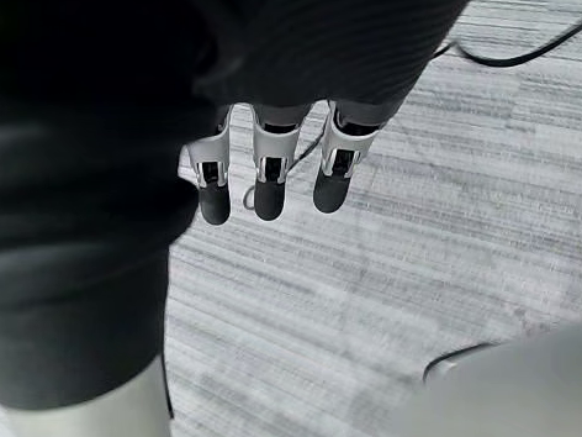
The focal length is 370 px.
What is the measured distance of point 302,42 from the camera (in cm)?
6.5

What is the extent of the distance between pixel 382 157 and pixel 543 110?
205 millimetres

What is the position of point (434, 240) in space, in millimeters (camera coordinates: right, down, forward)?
(207, 34, 579)

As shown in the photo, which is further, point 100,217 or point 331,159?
point 331,159

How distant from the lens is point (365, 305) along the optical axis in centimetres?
57.4

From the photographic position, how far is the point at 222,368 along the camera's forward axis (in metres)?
0.60

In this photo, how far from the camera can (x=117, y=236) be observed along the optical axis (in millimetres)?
45

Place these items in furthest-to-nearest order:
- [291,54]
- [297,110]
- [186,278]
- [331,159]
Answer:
[186,278]
[331,159]
[297,110]
[291,54]

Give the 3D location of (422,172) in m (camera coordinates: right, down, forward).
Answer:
(0.189, -0.065, 0.585)

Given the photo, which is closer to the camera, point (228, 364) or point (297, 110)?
point (297, 110)

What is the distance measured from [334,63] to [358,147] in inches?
2.99

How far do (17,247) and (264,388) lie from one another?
1.950ft

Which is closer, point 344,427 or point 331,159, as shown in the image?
point 331,159

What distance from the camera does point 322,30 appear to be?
0.208ft

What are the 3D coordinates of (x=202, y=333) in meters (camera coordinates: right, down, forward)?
(-0.153, 0.201, 0.625)

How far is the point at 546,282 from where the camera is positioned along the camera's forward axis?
1.753 ft

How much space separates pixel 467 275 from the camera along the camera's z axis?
0.56 metres

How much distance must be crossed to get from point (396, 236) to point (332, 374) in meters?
0.23

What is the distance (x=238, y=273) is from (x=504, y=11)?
0.56 m

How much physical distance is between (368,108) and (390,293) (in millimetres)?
489

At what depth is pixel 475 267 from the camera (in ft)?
1.83

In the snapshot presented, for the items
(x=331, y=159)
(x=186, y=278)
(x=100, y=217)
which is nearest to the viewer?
(x=100, y=217)

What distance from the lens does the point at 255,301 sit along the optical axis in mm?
618
